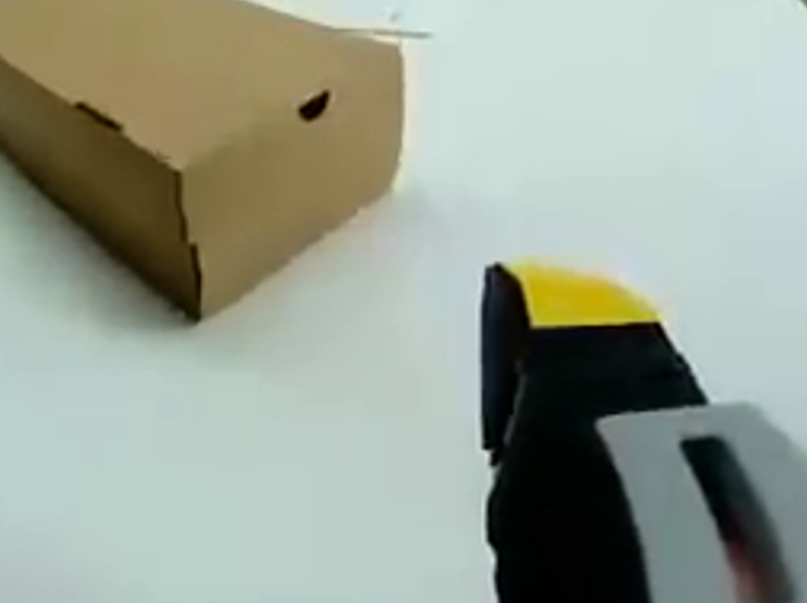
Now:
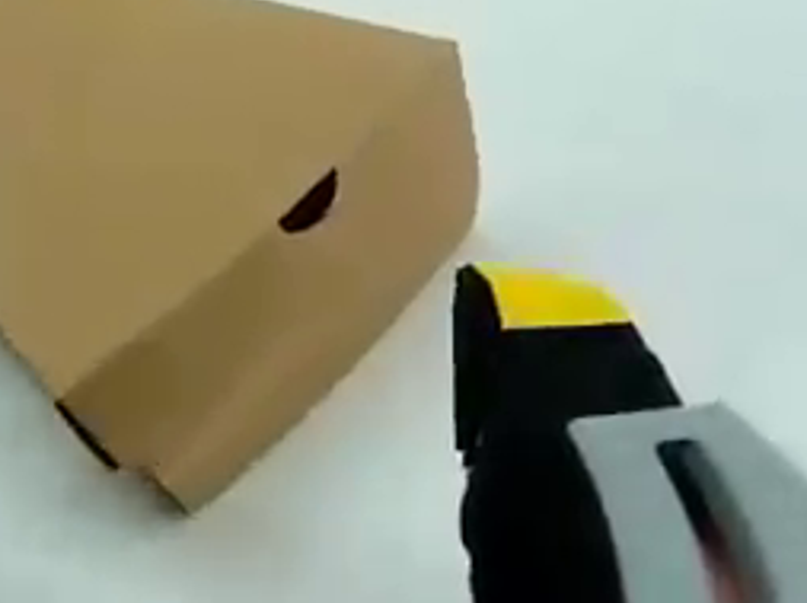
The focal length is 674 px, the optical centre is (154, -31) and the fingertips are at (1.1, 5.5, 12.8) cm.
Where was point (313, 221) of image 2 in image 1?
[314, 116]
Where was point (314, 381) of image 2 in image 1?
[275, 253]
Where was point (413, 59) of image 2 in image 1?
[374, 53]
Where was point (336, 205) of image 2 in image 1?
[321, 118]
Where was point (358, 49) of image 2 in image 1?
[342, 42]
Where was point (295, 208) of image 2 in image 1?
[306, 105]
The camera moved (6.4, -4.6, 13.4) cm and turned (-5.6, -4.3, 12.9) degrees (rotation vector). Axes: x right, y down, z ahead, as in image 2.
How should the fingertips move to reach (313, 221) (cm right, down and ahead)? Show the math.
Match in image 1: (314, 116)
Lens distortion: large, but it has little effect on this depth
With the camera's turn undone = (314, 116) rotated by (5.6, 4.3, -12.9) degrees = (387, 6)
Parallax in y = 6 − 221 = -215 px
Pixels from centre = 6 − (-31) = 37 px
Depth = (focal length × move down − pixels from centre × move ahead) ÷ parallax = (674 × (-4.6) − 37 × 13.4) ÷ (-215) = (-3100.4 − 495.8) ÷ (-215) = -3596.2 ÷ (-215) = 16.7 cm
Right of the camera ≈ 4.2 cm
Down from the camera ≈ 6.7 cm
Offset = (right, down, depth) − fingertips = (4.2, 6.7, 16.7) − (1.1, 5.5, 12.8) = (3.1, 1.2, 3.9) cm
Is that point where the fingertips would close? no
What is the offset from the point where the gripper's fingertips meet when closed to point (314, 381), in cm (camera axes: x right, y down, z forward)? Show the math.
Match in image 1: (275, 253)
Lens distortion: too large to triangulate
Estimated depth ≈ 17.8 cm
Right of the camera ≈ 5.0 cm
Down from the camera ≈ 12.9 cm
Offset = (right, down, depth) − fingertips = (5.0, 12.9, 17.8) − (1.1, 5.5, 12.8) = (3.9, 7.4, 5.0) cm
Is that point where the fingertips would close? no
